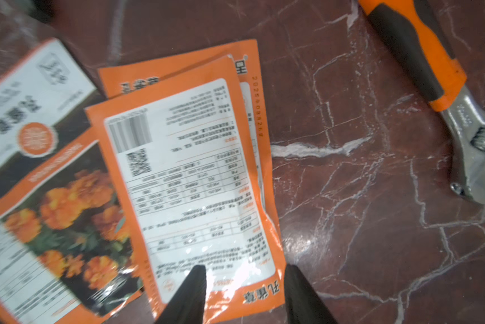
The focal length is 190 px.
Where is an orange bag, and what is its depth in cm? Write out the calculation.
Position in the image: (173, 130)
Edge pixels: (158, 82), (237, 317)
Span in pixels = √((237 - 158)² + (317 - 82)²) = 248 px
True span ≈ 18.0 cm
Distance = focal length · true span / span in pixels = 190 · 18.0 / 248 = 13.8 cm
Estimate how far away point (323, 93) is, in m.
0.14
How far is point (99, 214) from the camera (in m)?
0.15
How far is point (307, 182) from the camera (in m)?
0.15
